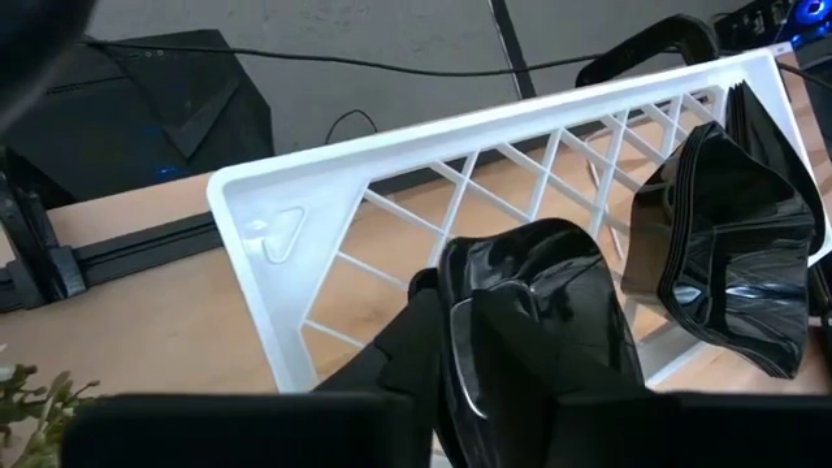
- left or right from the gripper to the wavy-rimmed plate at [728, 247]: Right
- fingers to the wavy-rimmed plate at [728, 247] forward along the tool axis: 10.1cm
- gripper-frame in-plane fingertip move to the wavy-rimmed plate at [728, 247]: 14.7cm to the right, then 2.1cm down
